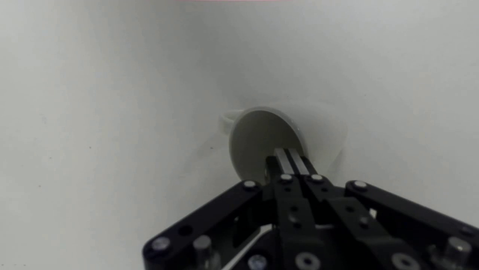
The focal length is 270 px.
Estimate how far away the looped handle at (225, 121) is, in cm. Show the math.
Physical size ~ 2.7 cm
Endpoints: (220, 131), (233, 110)
Size in the image = sqrt((233 - 220)**2 + (131 - 110)**2) = 25 px
Distance from the camera = focal length * physical size / size in the image = 270 * 2.7 / 25 = 29.2 cm
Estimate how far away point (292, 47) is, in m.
0.26
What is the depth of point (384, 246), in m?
0.07
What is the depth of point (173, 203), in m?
0.31
